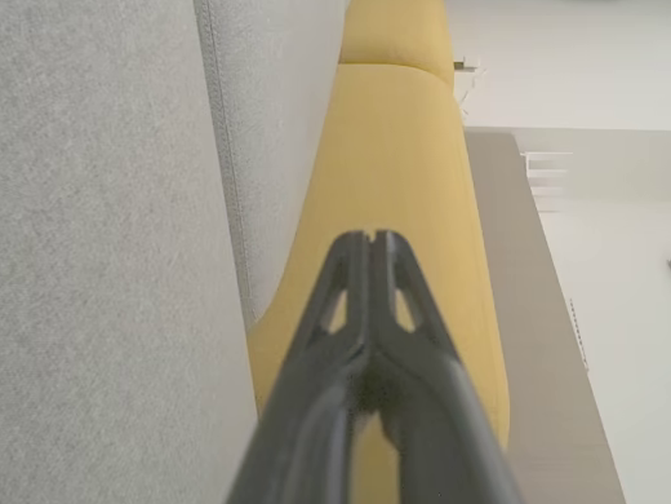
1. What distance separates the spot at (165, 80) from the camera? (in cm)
32.8 centimeters.
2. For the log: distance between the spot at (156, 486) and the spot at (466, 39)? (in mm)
2648 millimeters.
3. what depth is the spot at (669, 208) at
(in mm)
2099 millimeters.
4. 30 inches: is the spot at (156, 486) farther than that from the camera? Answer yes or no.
No.
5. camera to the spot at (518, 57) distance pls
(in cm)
249.2 centimeters.
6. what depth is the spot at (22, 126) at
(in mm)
206 millimeters.
